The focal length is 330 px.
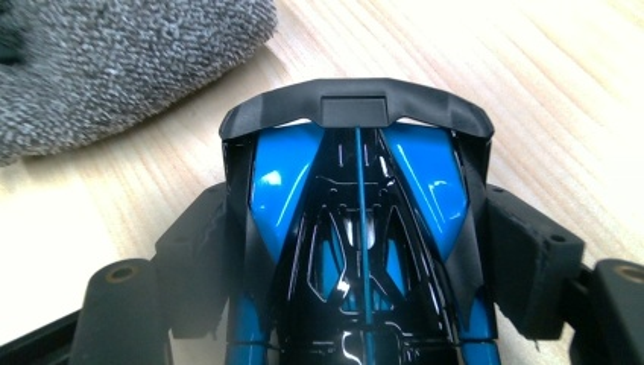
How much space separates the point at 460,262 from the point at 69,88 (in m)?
0.13

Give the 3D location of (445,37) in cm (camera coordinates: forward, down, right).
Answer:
(13.6, -6.0, 5.1)

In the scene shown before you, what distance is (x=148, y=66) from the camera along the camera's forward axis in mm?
109

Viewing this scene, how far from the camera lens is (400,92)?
7.8cm

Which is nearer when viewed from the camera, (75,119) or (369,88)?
(369,88)

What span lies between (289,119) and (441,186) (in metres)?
0.04

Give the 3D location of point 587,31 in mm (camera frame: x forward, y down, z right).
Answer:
(136, -62, 110)

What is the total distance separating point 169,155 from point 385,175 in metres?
0.08

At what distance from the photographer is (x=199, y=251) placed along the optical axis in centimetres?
6.5

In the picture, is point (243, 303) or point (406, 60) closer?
point (243, 303)

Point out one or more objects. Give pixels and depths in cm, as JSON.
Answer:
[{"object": "cloth", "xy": [114, 61], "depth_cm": 10.7}]

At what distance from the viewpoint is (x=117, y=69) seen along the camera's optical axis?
4.22 inches

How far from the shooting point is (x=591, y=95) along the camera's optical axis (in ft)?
0.41

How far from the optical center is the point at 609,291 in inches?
2.08

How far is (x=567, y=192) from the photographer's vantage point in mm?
111

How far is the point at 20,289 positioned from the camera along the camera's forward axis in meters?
0.10

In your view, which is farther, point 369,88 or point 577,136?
point 577,136

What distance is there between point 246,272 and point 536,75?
0.13 meters
